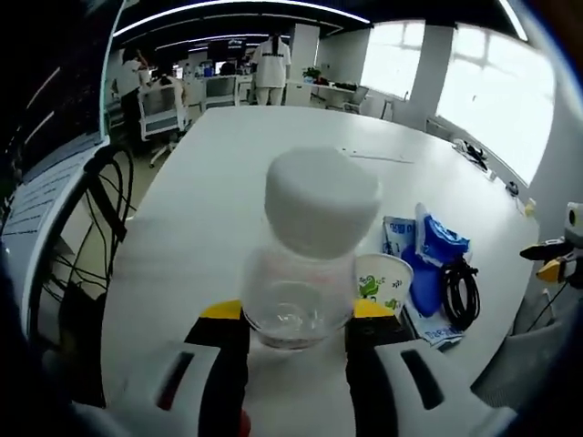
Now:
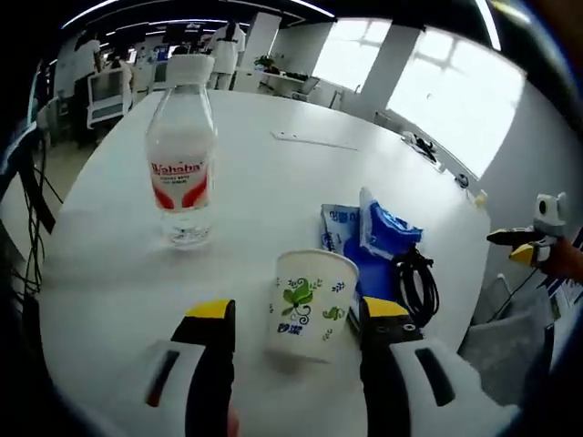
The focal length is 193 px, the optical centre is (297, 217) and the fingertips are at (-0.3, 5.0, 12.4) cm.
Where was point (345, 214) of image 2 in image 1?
[403, 226]
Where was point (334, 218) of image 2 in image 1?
[394, 229]
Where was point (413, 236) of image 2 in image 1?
[461, 246]
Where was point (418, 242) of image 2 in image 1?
[465, 252]
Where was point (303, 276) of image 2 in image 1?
[371, 274]
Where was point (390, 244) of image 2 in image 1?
[440, 253]
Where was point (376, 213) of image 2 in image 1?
[429, 225]
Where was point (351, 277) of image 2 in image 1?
[407, 276]
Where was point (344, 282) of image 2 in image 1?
[402, 280]
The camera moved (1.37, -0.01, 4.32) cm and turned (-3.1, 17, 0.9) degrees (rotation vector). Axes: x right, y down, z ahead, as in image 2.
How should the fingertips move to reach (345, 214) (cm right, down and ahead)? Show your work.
Same point in image 1: (403, 226)
Lens distortion: too large to triangulate
Depth by eye ≈ 26.8 cm
Right of the camera = (x - centre x) × depth / focal length = (345 - 297) × 26.8 / 193 = 6.7 cm
Down from the camera = (y - centre y) × depth / focal length = (214 - 217) × 26.8 / 193 = -0.4 cm
Offset = (right, down, depth) - fingertips = (6.7, -0.4, 26.8) - (-0.3, 5.0, 12.4) = (7.0, -5.4, 14.4) cm
Would closing now pinch that exact spot? no
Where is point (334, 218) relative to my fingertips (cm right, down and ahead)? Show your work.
Same point in image 1: (394, 229)
Lens distortion: small
Without the rotation = (394, 229) rotated by (3.1, -17, -0.9) degrees = (330, 217)
Parallax in x = 330 - 334 = -4 px, too small to triangulate
Depth by eye ≈ 26.4 cm
Right of the camera = (x - centre x) × depth / focal length = (334 - 297) × 26.4 / 193 = 5.1 cm
Down from the camera = (y - centre y) × depth / focal length = (218 - 217) × 26.4 / 193 = 0.1 cm
Offset = (right, down, depth) - fingertips = (5.1, 0.1, 26.4) - (-0.3, 5.0, 12.4) = (5.4, -4.9, 14.0) cm
Would closing now pinch that exact spot? no
